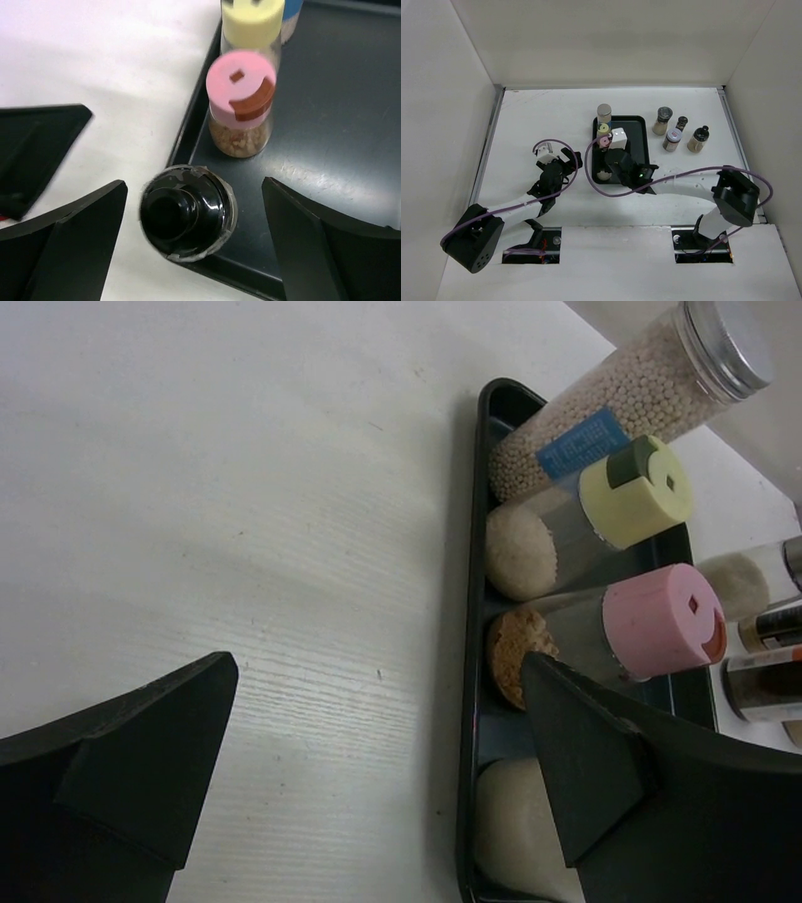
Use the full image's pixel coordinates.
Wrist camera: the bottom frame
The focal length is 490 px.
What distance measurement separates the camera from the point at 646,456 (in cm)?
23.2

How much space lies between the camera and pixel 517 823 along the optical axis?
0.224 meters

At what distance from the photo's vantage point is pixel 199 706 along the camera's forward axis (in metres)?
0.127

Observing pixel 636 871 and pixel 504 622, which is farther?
pixel 504 622

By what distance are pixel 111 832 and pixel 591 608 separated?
215 millimetres

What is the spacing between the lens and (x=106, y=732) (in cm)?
8.7

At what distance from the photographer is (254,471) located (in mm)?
238

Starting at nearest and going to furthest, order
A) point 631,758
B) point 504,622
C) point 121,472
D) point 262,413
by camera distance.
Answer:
point 631,758 < point 121,472 < point 262,413 < point 504,622

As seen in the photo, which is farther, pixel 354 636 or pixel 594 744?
pixel 354 636

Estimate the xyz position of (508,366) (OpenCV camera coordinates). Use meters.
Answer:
(0.093, -0.194, 0.390)

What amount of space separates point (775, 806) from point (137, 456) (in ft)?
0.769

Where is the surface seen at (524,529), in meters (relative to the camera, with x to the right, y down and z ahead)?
(0.076, -0.045, 0.280)

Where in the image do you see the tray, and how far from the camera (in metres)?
[475, 678], 0.251 metres

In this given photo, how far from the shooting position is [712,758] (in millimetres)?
66

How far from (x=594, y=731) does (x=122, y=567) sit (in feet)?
0.597

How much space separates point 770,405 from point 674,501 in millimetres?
530

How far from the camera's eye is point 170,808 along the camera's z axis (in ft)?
0.361

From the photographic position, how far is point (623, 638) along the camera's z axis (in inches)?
8.65
